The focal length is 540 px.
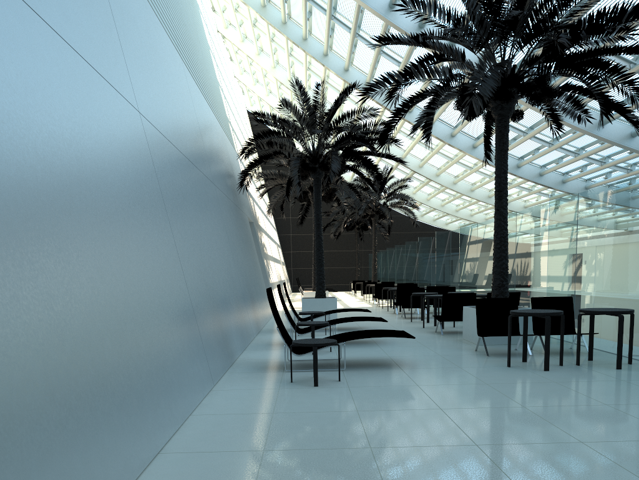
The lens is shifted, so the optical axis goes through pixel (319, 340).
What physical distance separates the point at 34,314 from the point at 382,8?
1524cm

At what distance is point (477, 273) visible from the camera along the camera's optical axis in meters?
15.3

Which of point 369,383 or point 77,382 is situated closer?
point 77,382

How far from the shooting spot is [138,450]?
3.76 m

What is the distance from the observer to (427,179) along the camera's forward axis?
30.3m

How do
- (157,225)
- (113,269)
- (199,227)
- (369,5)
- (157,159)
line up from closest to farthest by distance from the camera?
(113,269)
(157,225)
(157,159)
(199,227)
(369,5)

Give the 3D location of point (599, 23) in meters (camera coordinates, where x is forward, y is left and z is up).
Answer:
(8.59, -4.43, 5.01)

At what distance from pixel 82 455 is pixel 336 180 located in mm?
15974

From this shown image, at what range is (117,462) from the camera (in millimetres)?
3382

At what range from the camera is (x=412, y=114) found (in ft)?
68.9

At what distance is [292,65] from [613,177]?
14793 millimetres

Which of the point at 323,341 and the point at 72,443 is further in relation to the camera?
the point at 323,341

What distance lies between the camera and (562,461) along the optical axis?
3.81 meters

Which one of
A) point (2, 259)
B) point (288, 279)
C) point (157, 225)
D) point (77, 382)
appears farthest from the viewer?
point (288, 279)

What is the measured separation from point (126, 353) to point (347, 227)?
110 feet

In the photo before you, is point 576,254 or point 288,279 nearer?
point 576,254

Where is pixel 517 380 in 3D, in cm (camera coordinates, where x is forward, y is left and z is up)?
(660, -240, -48)

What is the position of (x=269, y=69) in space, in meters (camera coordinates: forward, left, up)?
(26.43, 2.41, 13.21)

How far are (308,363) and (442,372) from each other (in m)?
2.05

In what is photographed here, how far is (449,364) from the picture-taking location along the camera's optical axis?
7903 mm

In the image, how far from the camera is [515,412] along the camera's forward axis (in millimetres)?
5131

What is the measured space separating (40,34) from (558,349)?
828 centimetres

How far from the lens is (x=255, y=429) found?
4.77 metres
